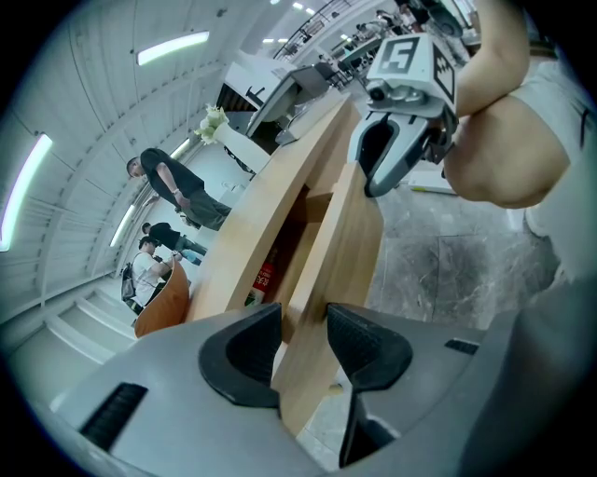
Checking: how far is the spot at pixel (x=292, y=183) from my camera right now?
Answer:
16.0 centimeters
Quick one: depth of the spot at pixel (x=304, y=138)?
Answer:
27.0 centimeters
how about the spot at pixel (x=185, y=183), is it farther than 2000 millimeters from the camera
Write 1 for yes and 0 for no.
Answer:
0
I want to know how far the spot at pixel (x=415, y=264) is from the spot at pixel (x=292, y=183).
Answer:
46.3 centimeters
